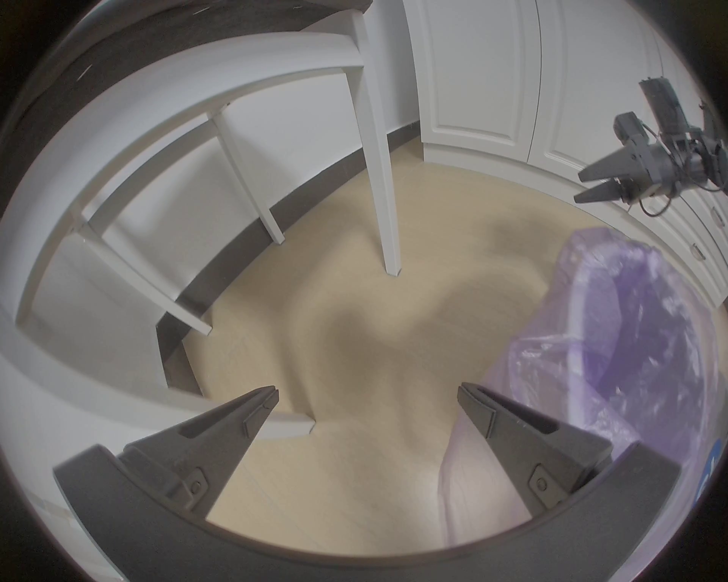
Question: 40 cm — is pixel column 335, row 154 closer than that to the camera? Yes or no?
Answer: no

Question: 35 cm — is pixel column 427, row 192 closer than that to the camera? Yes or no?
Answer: no

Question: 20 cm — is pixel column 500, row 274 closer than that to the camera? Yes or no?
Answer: no

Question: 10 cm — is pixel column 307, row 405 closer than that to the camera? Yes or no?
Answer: no

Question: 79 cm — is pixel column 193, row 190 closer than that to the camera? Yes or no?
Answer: yes

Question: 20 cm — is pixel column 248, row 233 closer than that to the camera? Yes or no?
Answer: no

